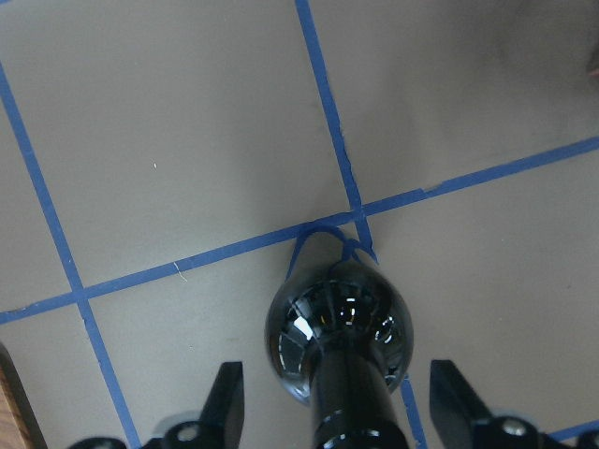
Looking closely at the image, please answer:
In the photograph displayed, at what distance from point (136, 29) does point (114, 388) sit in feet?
0.974

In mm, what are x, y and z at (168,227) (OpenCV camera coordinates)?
(-110, 3, 354)

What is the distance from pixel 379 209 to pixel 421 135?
2.64 inches

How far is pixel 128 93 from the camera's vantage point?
0.339 meters

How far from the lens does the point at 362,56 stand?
335 mm

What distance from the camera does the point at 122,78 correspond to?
338 millimetres

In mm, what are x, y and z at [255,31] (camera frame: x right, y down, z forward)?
(-37, -148, 332)

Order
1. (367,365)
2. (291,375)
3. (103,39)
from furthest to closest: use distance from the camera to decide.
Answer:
(103,39) > (291,375) > (367,365)

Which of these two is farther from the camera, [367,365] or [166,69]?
[166,69]

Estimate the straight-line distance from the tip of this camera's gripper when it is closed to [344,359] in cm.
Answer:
0.9

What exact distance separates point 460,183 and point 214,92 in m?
0.208

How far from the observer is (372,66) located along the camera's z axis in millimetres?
336

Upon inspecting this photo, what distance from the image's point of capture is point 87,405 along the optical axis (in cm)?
37.5

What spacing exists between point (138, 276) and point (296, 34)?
233mm

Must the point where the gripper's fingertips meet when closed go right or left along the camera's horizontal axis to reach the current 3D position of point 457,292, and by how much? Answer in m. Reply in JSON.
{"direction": "right", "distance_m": 0.116}

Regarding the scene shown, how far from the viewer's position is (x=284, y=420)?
0.376m

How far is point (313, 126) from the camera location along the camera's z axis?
1.123 ft

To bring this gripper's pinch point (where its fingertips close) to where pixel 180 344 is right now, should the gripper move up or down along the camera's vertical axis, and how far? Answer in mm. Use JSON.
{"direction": "down", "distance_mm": 44}

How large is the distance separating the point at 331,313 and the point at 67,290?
27.2cm

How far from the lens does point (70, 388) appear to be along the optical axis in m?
0.373

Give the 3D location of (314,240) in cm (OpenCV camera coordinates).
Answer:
(0.9, 1.4, 35.3)

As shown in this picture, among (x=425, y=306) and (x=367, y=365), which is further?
(x=425, y=306)

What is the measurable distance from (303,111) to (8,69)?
23.4 cm

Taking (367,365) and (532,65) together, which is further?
(532,65)

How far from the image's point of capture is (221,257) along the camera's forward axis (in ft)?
1.170

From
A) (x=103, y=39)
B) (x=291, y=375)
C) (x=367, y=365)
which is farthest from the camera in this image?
(x=103, y=39)

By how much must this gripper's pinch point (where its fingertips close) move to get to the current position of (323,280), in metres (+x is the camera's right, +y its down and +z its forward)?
(-0.003, -0.032, 0.041)
